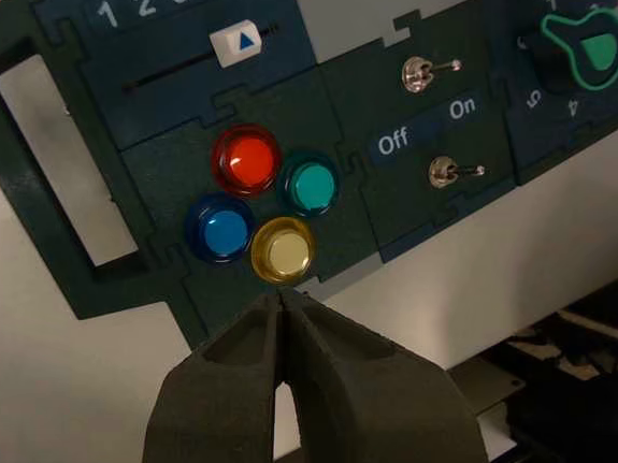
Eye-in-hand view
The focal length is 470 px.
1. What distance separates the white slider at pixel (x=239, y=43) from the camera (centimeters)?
around 18.5 centimeters
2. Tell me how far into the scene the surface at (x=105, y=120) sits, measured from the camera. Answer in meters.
around 0.176 meters
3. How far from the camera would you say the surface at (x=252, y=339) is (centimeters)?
around 9.9 centimeters
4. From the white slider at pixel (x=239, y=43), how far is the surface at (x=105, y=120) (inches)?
around 2.4 inches
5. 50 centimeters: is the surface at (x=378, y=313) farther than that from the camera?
no
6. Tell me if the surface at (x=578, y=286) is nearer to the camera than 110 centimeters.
yes
